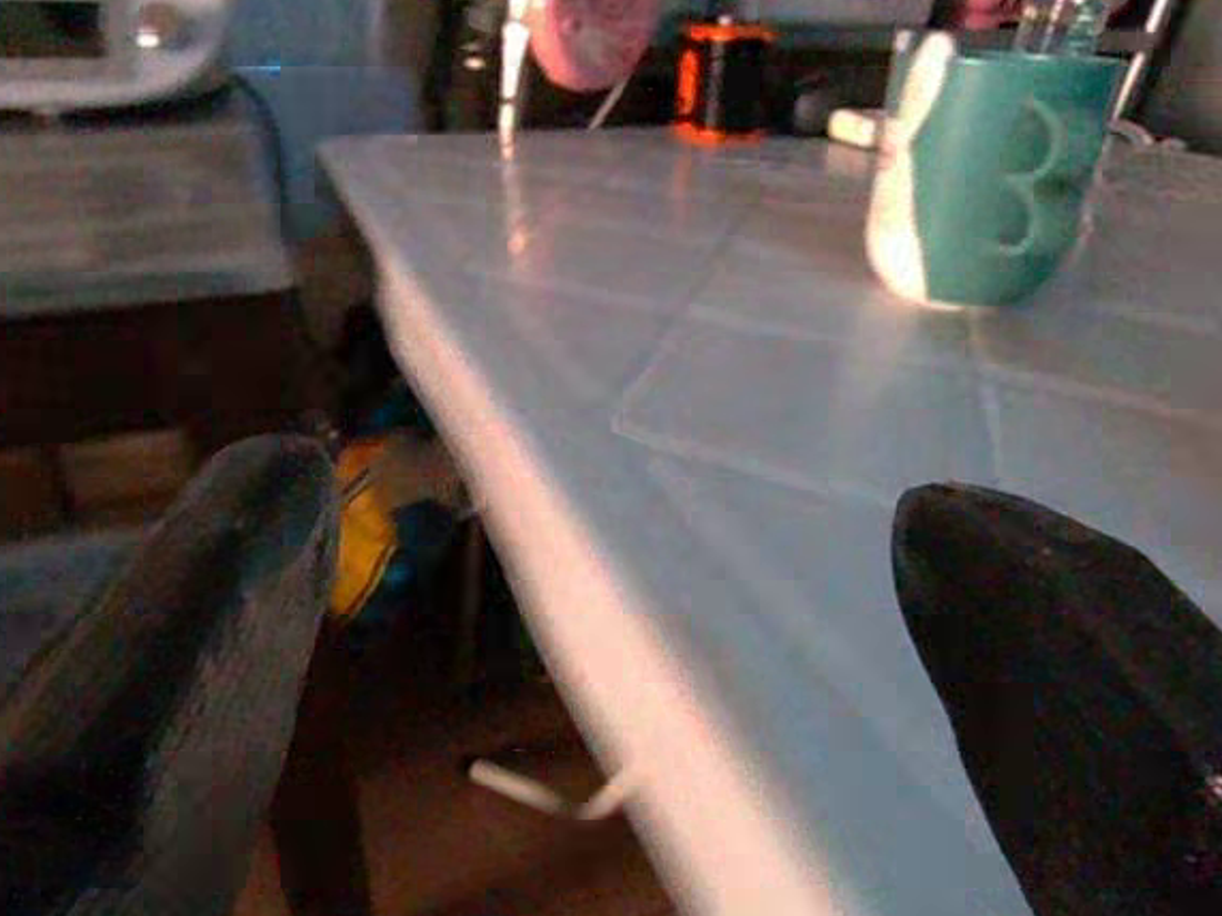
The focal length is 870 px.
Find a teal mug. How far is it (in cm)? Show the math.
Position in the image: (994, 133)
Edges: (882, 146), (1083, 197)
Apparent span = sqrt((1083 - 882)**2 + (197 - 146)**2) = 207 px
True span ~ 7.1 cm
Distance from the camera = focal length * true span / apparent span = 870 * 7.1 / 207 = 29.8 cm
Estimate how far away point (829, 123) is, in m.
0.677
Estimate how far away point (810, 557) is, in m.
0.191
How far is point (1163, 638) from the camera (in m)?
0.065
